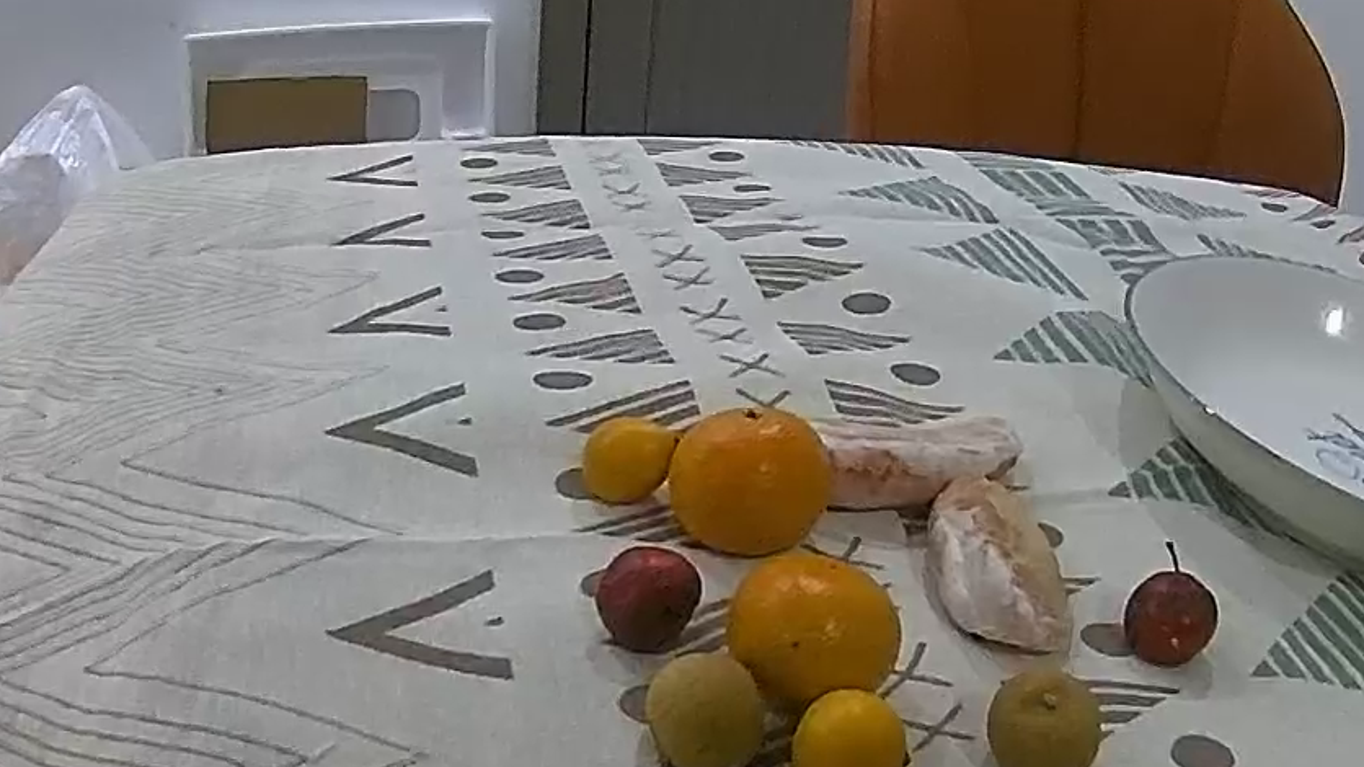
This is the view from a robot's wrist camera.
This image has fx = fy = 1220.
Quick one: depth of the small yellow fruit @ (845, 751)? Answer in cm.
24.9 centimetres
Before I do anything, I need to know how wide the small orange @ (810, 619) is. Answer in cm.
3.8 centimetres
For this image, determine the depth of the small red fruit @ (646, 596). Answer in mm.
285 millimetres
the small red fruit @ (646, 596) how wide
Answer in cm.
2.4 centimetres
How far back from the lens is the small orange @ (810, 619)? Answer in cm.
26.5 centimetres
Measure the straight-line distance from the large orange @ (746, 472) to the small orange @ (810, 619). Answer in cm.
6.2 centimetres
